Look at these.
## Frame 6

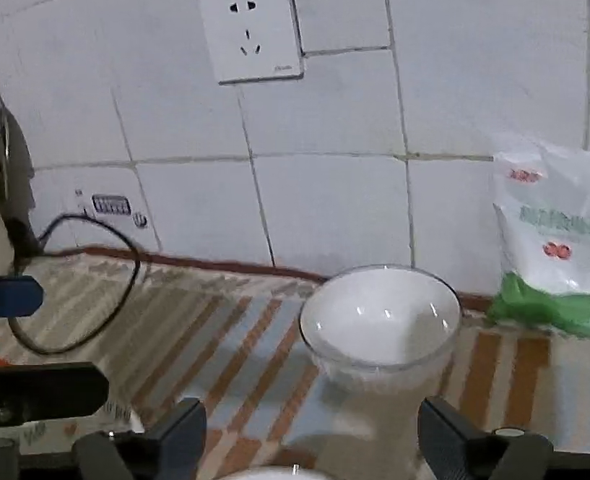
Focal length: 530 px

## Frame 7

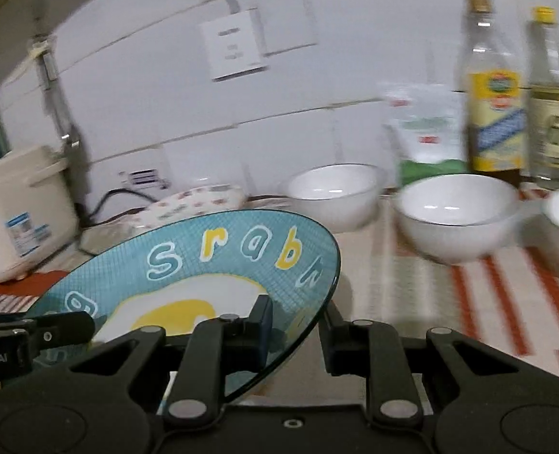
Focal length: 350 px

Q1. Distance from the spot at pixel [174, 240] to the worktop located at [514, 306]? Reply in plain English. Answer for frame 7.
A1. Somewhere around 0.267 meters.

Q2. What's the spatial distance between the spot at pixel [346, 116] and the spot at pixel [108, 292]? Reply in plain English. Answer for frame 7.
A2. Estimated: 0.405 meters.

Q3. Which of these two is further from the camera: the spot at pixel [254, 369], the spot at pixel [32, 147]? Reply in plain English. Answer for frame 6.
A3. the spot at pixel [32, 147]

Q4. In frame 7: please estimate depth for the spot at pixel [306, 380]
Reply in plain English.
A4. 0.238 meters.

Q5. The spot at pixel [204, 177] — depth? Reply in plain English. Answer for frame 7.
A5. About 0.604 meters.

